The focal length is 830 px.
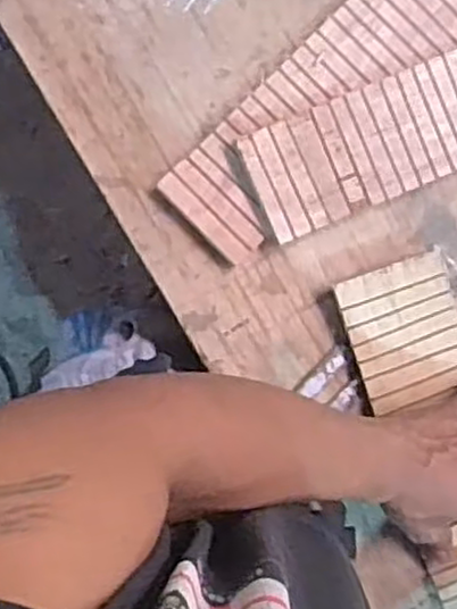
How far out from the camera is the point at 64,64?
0.661 meters

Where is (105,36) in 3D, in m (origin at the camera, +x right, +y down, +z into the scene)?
(-0.096, -0.211, 0.663)

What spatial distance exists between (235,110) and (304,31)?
0.279 ft

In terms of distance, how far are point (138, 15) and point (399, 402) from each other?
37.1 centimetres

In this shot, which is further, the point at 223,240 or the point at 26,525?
the point at 223,240

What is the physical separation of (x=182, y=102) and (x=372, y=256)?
196mm

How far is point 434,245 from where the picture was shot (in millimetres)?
661

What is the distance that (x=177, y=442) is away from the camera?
35.7 centimetres

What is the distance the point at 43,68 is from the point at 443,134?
12.59 inches

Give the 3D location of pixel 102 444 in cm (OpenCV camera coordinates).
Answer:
(-4.6, 5.2, 30.8)

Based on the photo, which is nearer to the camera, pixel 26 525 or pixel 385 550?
pixel 26 525

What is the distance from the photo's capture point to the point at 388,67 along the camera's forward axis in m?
0.653

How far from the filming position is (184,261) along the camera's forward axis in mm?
665

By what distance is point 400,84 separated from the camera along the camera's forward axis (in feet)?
2.134

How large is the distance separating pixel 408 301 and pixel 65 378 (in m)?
0.274

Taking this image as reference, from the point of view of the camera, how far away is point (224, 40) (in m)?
0.667

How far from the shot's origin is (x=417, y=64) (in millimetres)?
652

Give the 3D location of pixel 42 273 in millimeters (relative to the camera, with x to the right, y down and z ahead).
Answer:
(-314, -53, 1429)

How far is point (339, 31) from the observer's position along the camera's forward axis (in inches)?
25.98

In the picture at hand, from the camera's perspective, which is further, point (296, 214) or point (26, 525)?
point (296, 214)

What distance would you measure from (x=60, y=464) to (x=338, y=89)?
45.7 centimetres
